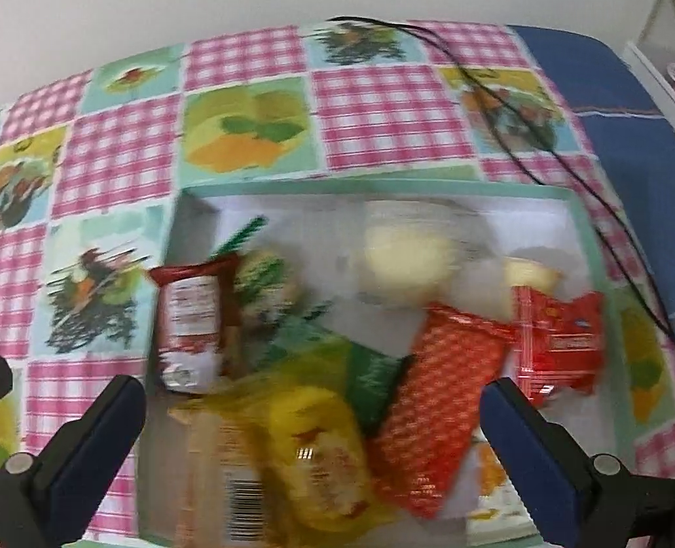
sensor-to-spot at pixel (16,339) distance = 24 cm
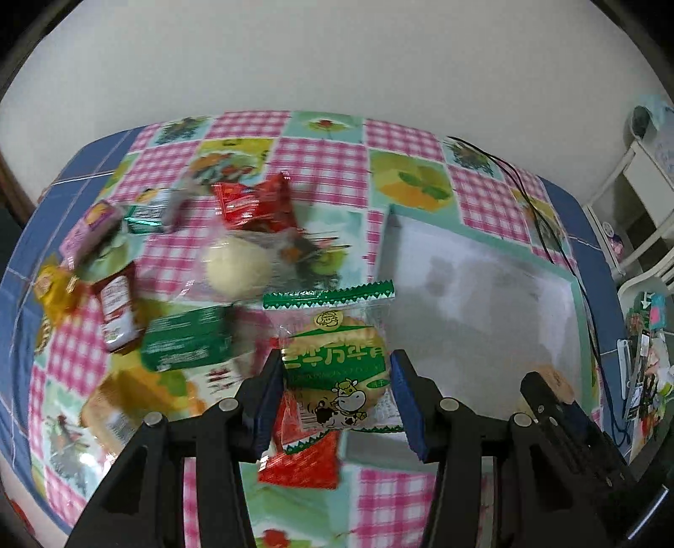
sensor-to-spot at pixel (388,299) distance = 12 cm
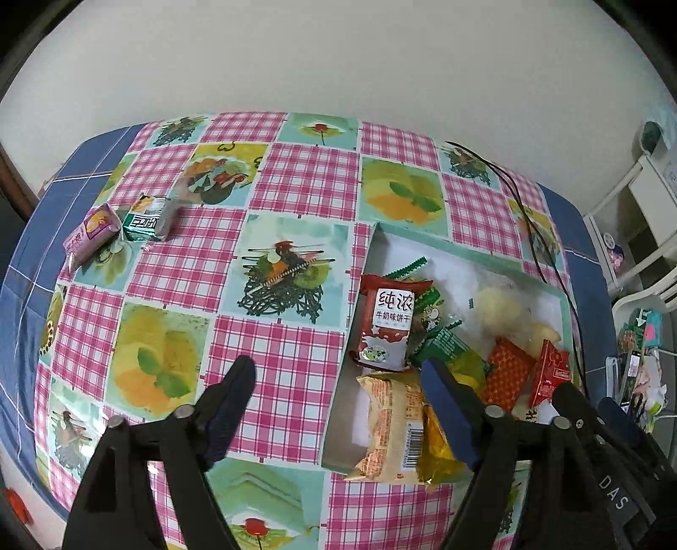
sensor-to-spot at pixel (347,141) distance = 34 cm
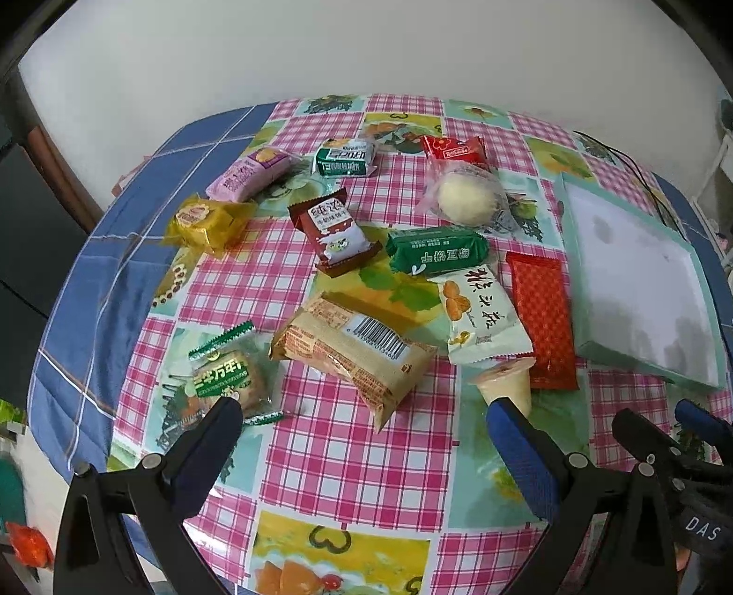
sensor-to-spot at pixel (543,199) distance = 29 cm
